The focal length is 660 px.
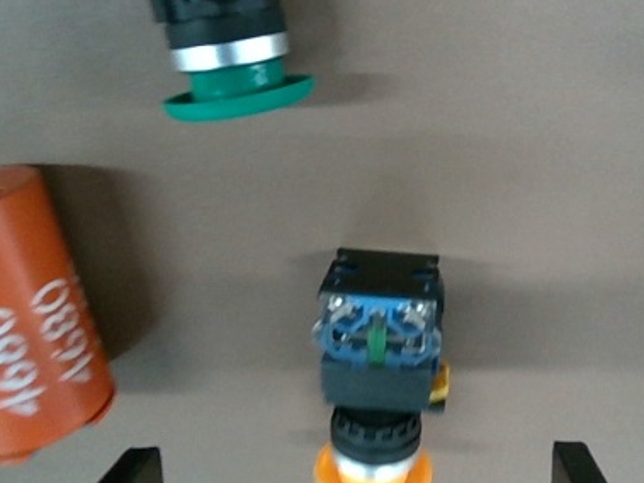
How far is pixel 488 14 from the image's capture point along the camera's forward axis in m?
0.169

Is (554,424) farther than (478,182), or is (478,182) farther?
(554,424)

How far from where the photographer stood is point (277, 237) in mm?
212

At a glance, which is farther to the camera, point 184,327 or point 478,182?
point 184,327

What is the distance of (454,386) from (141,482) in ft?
0.380

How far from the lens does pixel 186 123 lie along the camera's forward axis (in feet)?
0.655

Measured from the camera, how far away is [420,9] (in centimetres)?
17.2

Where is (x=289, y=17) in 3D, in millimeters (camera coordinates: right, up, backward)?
(-9, 61, -180)

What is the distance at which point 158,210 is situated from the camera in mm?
215

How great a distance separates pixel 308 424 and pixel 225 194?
3.63 inches

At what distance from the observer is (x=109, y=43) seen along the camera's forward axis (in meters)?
0.193

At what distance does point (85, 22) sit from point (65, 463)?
173 millimetres

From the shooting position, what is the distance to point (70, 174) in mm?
215

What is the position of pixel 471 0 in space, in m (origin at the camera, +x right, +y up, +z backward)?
(0.039, 0.064, -0.168)

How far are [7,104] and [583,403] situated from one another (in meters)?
0.208

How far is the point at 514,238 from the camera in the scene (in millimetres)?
197

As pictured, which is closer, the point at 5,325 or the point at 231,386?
the point at 5,325

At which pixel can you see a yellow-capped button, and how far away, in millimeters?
[379,381], 194 millimeters
